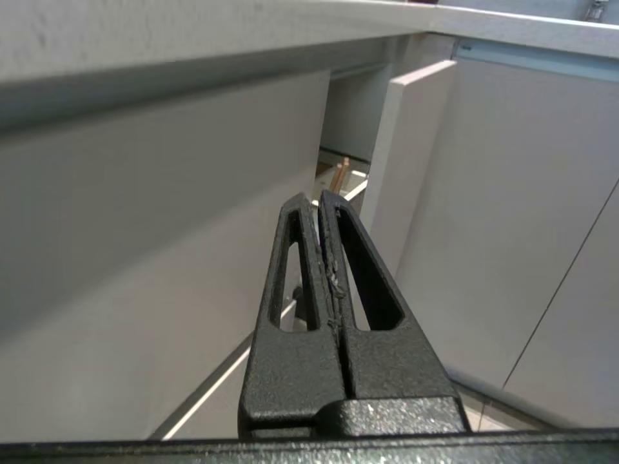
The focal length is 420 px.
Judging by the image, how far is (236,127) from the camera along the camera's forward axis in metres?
0.365

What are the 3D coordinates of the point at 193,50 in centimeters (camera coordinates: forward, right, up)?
(26.0, -7.5, 11.5)

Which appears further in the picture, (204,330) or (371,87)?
(371,87)

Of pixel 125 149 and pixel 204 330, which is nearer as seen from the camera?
pixel 125 149

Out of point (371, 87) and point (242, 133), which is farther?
point (371, 87)

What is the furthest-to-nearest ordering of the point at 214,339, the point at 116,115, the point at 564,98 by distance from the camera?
the point at 564,98 > the point at 214,339 > the point at 116,115

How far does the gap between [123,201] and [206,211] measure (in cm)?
9.4

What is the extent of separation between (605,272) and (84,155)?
86.9 cm

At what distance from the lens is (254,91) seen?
373 millimetres

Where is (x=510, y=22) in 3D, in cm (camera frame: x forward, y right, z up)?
(68.7, 31.4, 33.0)

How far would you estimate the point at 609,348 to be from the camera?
2.744 feet

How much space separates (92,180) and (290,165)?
0.868 feet

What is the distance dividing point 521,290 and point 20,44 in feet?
2.975

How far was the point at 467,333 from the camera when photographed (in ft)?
3.139

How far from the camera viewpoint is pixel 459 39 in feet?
2.419

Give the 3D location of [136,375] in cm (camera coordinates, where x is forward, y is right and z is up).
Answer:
(35.1, -15.2, -12.5)

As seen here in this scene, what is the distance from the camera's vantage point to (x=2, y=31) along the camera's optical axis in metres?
0.152

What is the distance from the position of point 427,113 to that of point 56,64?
1.786ft

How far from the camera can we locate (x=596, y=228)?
766 millimetres

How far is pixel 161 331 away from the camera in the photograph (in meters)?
0.362

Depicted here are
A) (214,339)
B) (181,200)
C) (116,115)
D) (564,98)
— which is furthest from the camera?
(564,98)

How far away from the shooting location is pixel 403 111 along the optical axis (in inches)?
19.77

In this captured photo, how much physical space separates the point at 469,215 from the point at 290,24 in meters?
0.612
